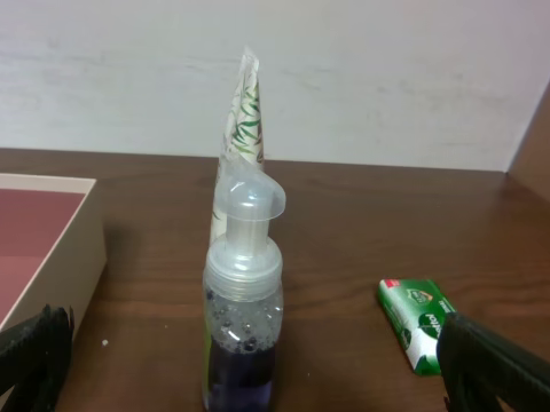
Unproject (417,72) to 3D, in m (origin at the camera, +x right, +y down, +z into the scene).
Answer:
(0.216, -0.203, 0.576)

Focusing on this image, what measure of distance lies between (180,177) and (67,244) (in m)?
0.288

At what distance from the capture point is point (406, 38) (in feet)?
1.795

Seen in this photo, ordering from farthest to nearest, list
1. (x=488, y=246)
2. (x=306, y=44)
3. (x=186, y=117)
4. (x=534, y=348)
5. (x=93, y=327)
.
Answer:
(x=186, y=117) > (x=306, y=44) > (x=488, y=246) > (x=534, y=348) > (x=93, y=327)

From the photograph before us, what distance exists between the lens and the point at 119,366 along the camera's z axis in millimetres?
269

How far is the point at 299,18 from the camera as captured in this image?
1.686 feet

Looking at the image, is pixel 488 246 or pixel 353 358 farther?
pixel 488 246

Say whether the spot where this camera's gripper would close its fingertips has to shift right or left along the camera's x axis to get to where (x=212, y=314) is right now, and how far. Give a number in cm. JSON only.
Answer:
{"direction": "left", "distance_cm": 2.7}

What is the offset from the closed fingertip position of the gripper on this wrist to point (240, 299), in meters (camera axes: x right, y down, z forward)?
(-0.012, 0.012, 0.091)

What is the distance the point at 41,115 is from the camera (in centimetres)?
53.6

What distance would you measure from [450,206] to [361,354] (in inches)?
13.03

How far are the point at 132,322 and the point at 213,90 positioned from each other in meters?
0.367

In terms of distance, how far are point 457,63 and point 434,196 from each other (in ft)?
0.670

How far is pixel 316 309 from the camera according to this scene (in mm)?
345

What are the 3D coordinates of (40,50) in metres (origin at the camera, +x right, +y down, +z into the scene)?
(-0.324, -0.214, 0.490)

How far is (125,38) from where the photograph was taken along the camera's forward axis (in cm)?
49.7

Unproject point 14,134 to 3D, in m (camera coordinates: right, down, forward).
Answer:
(-0.402, -0.110, 0.545)

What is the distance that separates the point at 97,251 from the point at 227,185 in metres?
0.210

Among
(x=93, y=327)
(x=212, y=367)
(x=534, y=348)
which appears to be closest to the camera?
(x=212, y=367)

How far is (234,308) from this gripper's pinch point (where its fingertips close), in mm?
96

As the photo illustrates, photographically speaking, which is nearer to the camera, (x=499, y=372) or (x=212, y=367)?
(x=499, y=372)

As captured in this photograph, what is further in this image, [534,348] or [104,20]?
[104,20]

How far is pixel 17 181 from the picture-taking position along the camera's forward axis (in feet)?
1.006

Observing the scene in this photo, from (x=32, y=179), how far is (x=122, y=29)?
0.285 meters

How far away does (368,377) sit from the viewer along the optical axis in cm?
29.1

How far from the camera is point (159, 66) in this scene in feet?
1.717

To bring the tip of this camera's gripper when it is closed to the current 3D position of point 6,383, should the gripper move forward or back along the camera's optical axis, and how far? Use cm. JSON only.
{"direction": "back", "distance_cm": 2.5}
